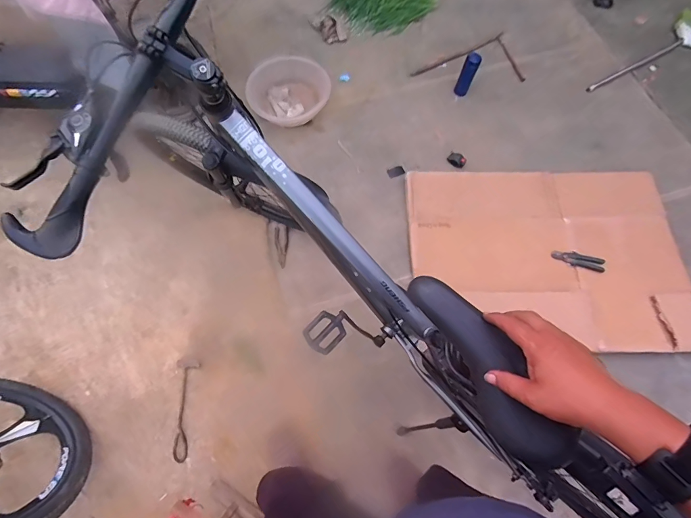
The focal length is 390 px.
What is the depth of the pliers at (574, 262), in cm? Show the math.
Edges: (550, 253), (604, 268)
Real size across the line of sight ~ 20.0 cm
Size in pixels = sqrt((604 - 550)**2 + (268 - 253)**2) = 56 px
Depth = focal length * real size / size in pixels = 390 * 20.0 / 56 = 139.3 cm
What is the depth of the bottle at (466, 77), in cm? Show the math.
Edges: (476, 52), (458, 96)
Real size across the line of sight ~ 19.9 cm
Size in pixels = sqrt((476 - 458)**2 + (96 - 52)**2) = 48 px
Depth = focal length * real size / size in pixels = 390 * 19.9 / 48 = 161.7 cm
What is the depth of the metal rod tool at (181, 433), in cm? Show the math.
Edges: (189, 358), (183, 462)
Real size across the line of sight ~ 33.1 cm
Size in pixels = sqrt((189 - 183)**2 + (462 - 358)**2) = 104 px
Depth = focal length * real size / size in pixels = 390 * 33.1 / 104 = 124.1 cm
